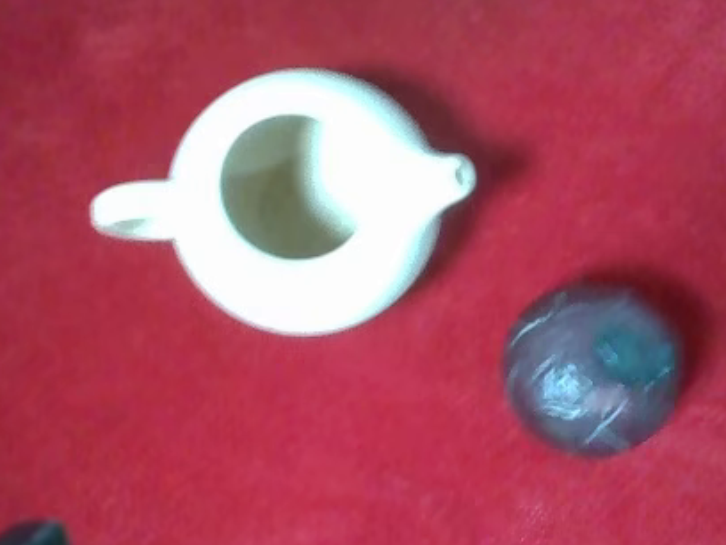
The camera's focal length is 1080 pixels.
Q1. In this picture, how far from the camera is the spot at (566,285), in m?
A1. About 0.387 m

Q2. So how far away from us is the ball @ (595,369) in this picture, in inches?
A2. About 13.2 in

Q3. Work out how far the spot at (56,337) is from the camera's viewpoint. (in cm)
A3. About 40.1 cm

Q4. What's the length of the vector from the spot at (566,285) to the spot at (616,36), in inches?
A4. About 3.7 in

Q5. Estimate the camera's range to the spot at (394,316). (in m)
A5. About 0.390 m

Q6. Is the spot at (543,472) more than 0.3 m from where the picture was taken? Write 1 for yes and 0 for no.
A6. 1

